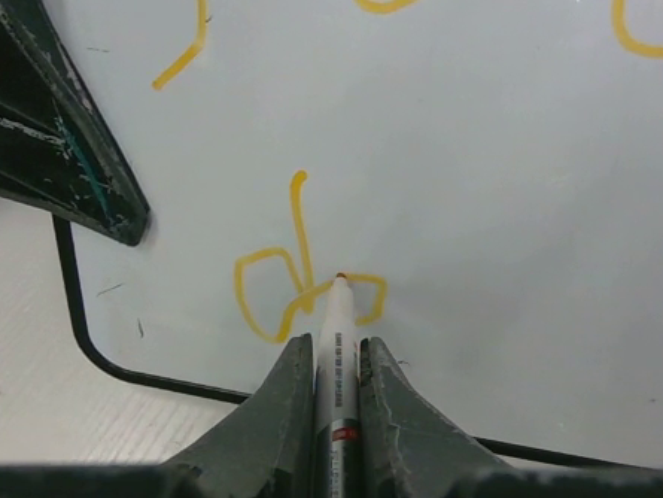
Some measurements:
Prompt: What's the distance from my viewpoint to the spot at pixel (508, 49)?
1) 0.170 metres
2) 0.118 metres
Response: 1

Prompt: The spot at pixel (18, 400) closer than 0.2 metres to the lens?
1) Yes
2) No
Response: 2

